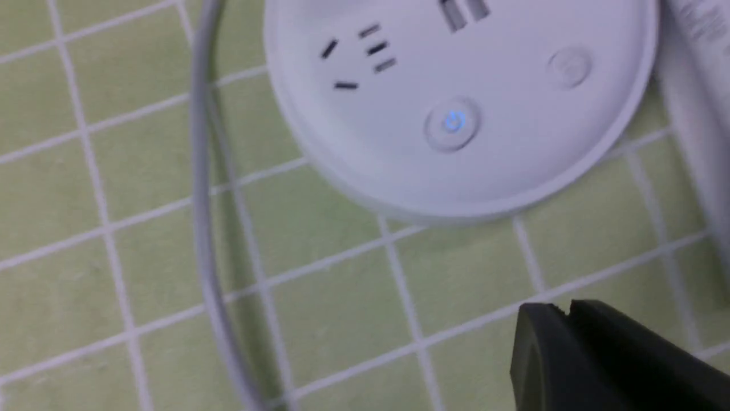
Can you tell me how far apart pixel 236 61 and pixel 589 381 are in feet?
0.547

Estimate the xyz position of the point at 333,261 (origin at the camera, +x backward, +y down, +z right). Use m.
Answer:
(-0.189, 0.018, -0.012)

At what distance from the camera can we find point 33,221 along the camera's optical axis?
0.192 meters

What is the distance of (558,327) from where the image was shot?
103 mm

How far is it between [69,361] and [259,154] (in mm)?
100

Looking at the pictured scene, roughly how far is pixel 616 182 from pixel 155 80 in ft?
0.591

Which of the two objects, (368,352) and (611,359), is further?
(368,352)

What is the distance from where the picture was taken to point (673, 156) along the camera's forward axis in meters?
0.195

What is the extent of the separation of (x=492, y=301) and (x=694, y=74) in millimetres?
110

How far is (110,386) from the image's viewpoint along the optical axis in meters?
0.182

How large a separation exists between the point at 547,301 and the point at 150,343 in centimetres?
14.3

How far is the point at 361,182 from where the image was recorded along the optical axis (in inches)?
6.56

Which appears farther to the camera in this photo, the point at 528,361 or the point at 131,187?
the point at 131,187

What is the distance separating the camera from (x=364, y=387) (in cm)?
18.3

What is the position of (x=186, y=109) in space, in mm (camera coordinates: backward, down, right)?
(-199, -39, -69)

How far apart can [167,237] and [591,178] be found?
6.27 inches

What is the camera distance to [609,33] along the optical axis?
6.72 inches

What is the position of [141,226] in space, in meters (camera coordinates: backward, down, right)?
(-0.192, 0.005, -0.084)

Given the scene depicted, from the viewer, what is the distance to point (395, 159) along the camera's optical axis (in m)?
0.164

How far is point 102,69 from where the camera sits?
0.662 ft
